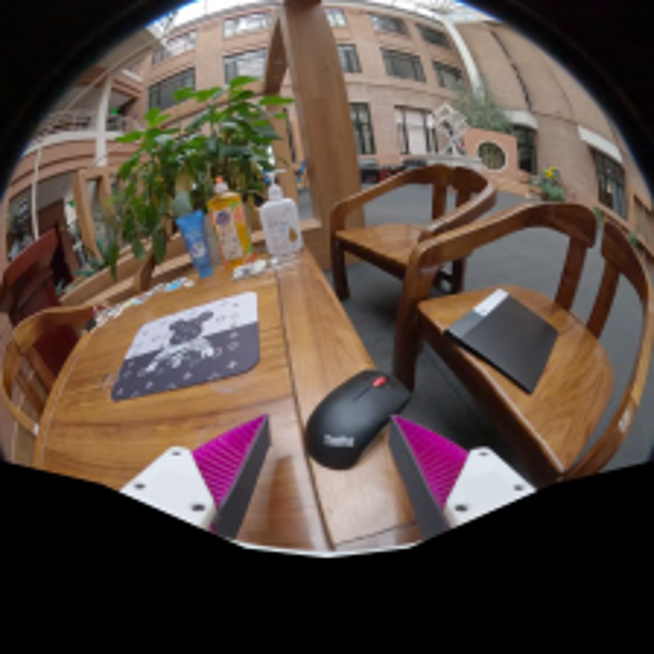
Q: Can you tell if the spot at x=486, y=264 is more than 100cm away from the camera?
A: Yep.
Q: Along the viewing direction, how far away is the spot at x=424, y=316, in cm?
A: 60cm.
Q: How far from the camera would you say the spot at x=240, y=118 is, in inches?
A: 25in.
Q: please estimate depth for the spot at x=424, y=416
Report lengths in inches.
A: 32in.
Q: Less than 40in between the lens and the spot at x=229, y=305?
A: Yep.
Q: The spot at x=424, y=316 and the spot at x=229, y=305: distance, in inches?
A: 18in.
